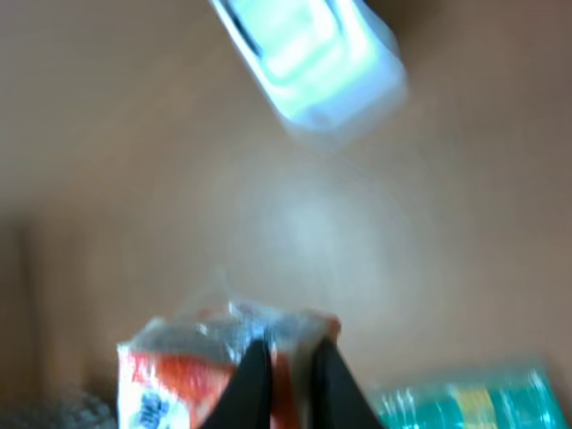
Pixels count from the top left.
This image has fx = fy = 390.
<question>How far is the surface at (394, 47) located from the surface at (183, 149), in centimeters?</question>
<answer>26.7 cm.</answer>
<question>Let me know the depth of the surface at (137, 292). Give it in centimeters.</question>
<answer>53.8 cm.</answer>
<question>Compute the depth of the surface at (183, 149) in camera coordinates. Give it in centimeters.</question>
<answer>45.4 cm.</answer>
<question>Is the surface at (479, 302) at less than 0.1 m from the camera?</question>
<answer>No.</answer>
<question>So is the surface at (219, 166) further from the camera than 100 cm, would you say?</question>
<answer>No.</answer>
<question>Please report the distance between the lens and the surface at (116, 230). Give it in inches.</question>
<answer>22.3 in.</answer>
